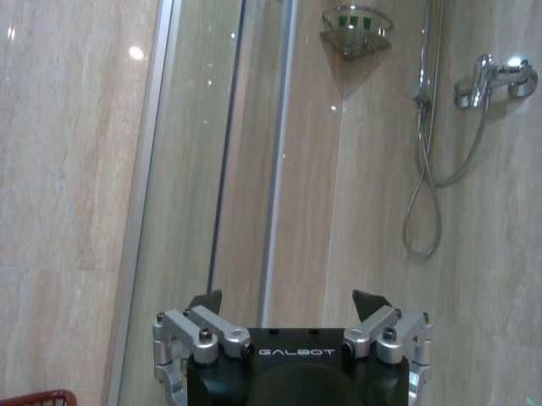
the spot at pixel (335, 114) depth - 130 cm
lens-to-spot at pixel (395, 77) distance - 114 cm
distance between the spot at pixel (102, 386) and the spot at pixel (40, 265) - 26 cm
